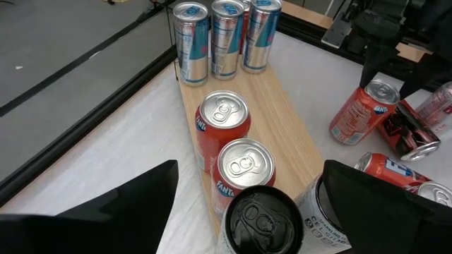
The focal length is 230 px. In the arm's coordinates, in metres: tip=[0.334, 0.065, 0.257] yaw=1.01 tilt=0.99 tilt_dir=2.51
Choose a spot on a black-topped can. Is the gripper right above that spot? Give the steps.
Black-topped can: pixel (261, 229)
Going straight down, the gripper lands at: (233, 209)
Error right in the picture ≈ 0.019 m
Error up in the picture ≈ -0.013 m
Picture right, in the arm's axes = (cos(yaw), sin(yaw)) = (cos(1.01), sin(1.01)) = (0.532, 0.847)
Picture up, in the arm's axes = (-sin(yaw), cos(yaw)) = (-0.847, 0.532)
Move = error right × picture right + error up × picture up = 0.019 × (0.532, 0.847) + (-0.013) × (-0.847, 0.532) = (0.021, 0.009) m
Target = tip + move = (0.334, 0.065) + (0.021, 0.009) = (0.355, 0.074) m
Distance to move = √(0.021² + 0.009²) = 0.023 m
Lined up (within 0.02 m)? 0.023 ≥ 0.02, so no
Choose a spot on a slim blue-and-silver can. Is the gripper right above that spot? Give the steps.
Slim blue-and-silver can: pixel (191, 13)
Going straight down, the gripper lands at: (233, 209)
Error right in the picture ≈ -0.057 m
Error up in the picture ≈ 0.288 m
Picture right, in the arm's axes = (cos(yaw), sin(yaw)) = (cos(1.01), sin(1.01)) = (0.532, 0.847)
Picture up, in the arm's axes = (-sin(yaw), cos(yaw)) = (-0.847, 0.532)
Move = error right × picture right + error up × picture up = -0.057 × (0.532, 0.847) + 0.288 × (-0.847, 0.532) = (-0.274, 0.105) m
Target = tip + move = (0.334, 0.065) + (-0.274, 0.105) = (0.060, 0.170) m
Distance to move = √((-0.274)² + 0.105²) = 0.293 m
Lined up (within 0.02 m)? 0.293 ≥ 0.02, so no
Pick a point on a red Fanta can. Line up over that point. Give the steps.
Red Fanta can: pixel (371, 103)
Going straight down, the gripper lands at: (233, 209)
Error right in the picture ≈ 0.230 m
Error up in the picture ≈ 0.195 m
Picture right, in the arm's axes = (cos(yaw), sin(yaw)) = (cos(1.01), sin(1.01)) = (0.532, 0.847)
Picture up, in the arm's axes = (-sin(yaw), cos(yaw)) = (-0.847, 0.532)
Move = error right × picture right + error up × picture up = 0.230 × (0.532, 0.847) + 0.195 × (-0.847, 0.532) = (-0.043, 0.299) m
Target = tip + move = (0.334, 0.065) + (-0.043, 0.299) = (0.291, 0.364) m
Distance to move = √((-0.043)² + 0.299²) = 0.302 m
Lined up before the move (within 0.02 m)? 0.302 ≥ 0.02, so no
